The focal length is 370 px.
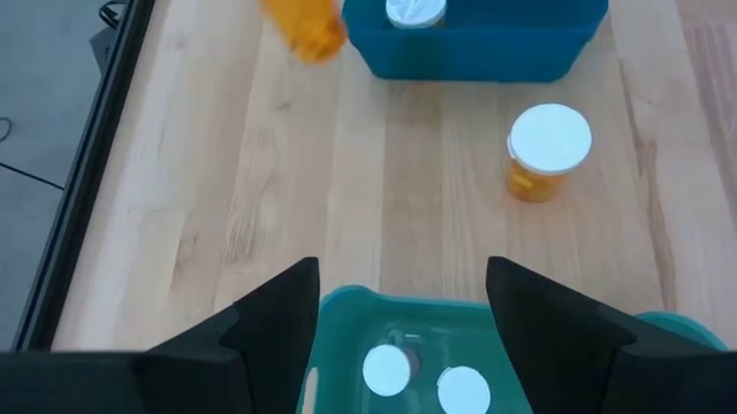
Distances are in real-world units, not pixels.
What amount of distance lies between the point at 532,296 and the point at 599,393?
2.3 cm

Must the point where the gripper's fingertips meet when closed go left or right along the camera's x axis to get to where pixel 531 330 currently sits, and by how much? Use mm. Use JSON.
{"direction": "right", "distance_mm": 25}

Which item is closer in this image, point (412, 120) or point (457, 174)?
point (457, 174)

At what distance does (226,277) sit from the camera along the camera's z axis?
0.31m

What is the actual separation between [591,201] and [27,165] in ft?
7.36

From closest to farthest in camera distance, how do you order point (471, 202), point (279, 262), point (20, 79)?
point (471, 202) → point (279, 262) → point (20, 79)

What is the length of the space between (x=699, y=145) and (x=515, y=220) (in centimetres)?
13.7

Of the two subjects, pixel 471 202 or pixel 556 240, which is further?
pixel 471 202

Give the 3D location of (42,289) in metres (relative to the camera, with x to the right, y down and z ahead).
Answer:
(-0.297, 0.071, 0.332)

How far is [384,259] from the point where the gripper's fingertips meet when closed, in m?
0.18

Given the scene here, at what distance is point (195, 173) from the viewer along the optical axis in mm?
356

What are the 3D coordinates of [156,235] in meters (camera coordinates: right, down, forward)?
(-0.200, 0.023, 0.344)

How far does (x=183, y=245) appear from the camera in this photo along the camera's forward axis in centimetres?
33.3

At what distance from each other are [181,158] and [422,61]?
248 millimetres

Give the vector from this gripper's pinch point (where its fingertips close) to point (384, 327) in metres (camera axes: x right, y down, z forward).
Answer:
(-0.001, 0.064, 0.156)

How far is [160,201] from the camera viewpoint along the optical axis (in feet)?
1.16

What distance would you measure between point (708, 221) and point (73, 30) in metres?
2.61

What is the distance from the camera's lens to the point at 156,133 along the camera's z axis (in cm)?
38.4

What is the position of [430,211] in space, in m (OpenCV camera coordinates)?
(0.045, 0.001, 0.290)

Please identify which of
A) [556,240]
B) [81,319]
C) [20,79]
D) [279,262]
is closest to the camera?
[556,240]

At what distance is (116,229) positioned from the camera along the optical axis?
1.170ft

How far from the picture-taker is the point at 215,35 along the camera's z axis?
41.0 cm

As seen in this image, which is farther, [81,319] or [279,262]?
[81,319]

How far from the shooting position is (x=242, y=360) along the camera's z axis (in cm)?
5.8

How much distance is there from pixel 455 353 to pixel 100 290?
12.54 inches

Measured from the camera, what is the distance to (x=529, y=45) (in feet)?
0.85

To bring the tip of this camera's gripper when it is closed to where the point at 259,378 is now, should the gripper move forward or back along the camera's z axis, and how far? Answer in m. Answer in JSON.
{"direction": "back", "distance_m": 0.045}
